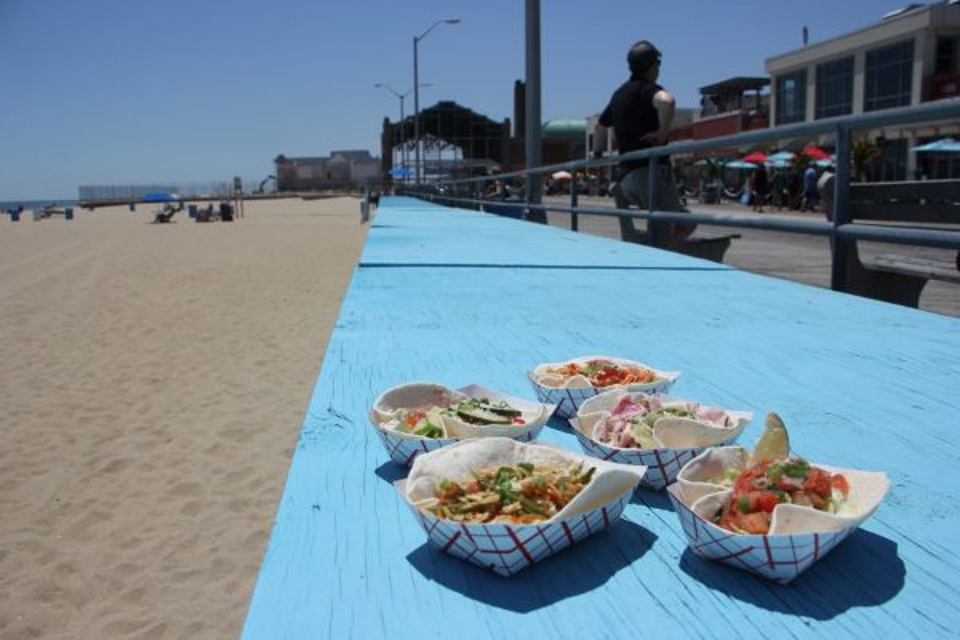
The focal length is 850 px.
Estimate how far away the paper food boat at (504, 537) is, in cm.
120.9
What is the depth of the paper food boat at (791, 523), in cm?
111.8
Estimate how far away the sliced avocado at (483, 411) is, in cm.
157.1
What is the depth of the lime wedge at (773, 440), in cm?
135.7
